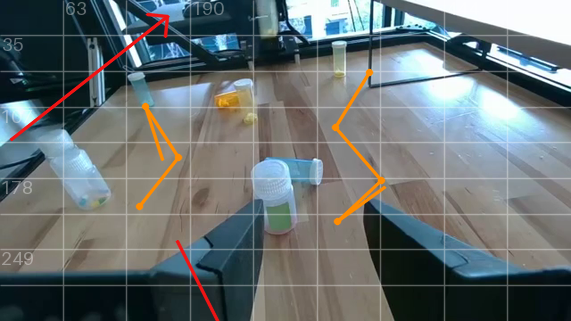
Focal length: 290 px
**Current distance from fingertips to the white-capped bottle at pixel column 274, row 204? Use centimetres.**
13.0 cm

